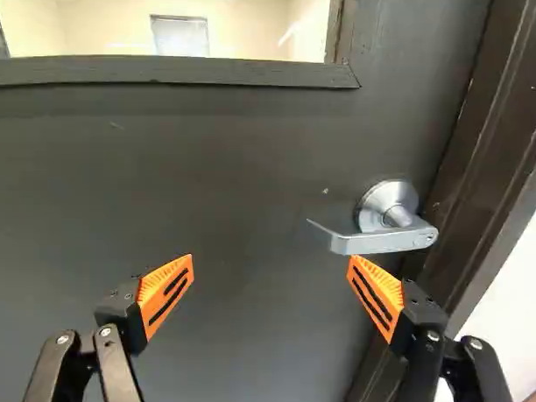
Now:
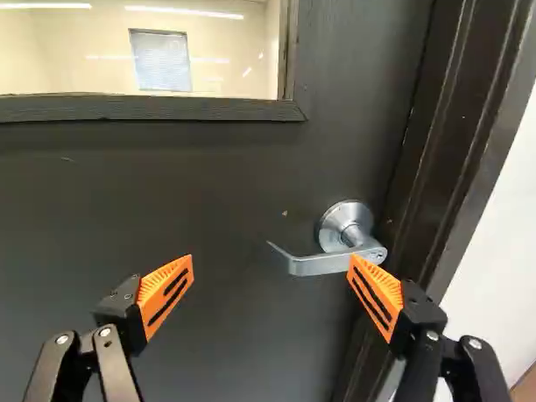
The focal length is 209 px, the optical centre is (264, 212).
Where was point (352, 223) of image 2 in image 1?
[396, 204]
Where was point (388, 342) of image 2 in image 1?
on the gripper
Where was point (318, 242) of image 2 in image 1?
[357, 222]
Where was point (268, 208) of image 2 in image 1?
[308, 185]
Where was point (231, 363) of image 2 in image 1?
[256, 344]
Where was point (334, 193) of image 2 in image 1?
[377, 172]
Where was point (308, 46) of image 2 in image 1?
[369, 5]
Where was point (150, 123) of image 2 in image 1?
[197, 85]
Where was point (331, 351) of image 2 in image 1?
[355, 340]
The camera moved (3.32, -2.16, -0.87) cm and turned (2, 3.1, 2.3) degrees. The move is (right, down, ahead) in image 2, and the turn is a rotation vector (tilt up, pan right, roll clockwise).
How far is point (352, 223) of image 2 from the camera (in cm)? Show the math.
Match in image 1: (396, 204)
Lens distortion: small
Corrected for the turn = (396, 204) rotated by (-2, -3.1, -2.3) degrees = (380, 207)
Shift in x = 380 - 352 = 28 px
Pixels from centre = 380 - 264 = 116 px
Depth = (focal length * move right - pixels from centre * move ahead) / shift = (209 * 3.32 - 116 * (-0.87)) / 28 = (693.88 - (-100.92)) / 28 = 794.8 / 28 = 28.4 cm
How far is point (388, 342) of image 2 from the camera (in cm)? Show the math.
Match in image 1: it moves with the camera, so can't triangulate
Depth by eye: about 12.4 cm
